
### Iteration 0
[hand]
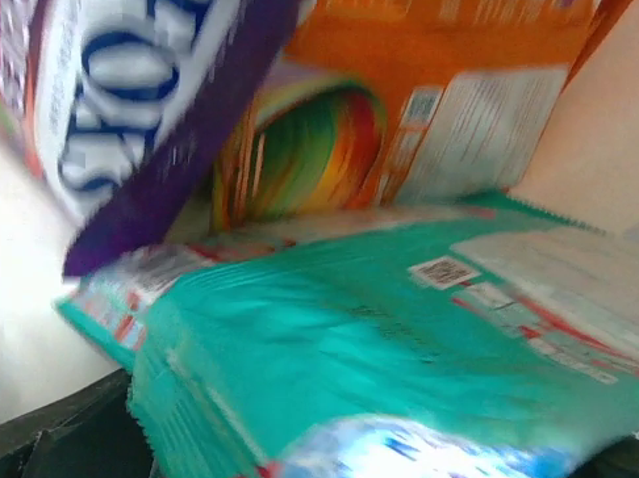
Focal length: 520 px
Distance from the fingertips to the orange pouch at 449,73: 95 mm.

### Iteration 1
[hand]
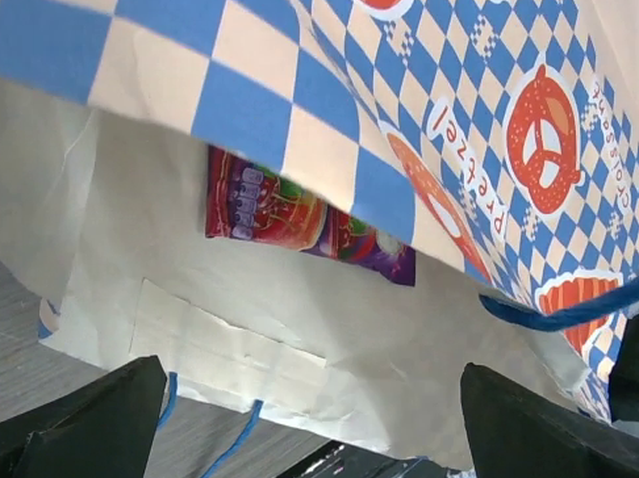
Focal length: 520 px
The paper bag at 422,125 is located 73 mm from the end effector's fingertips.
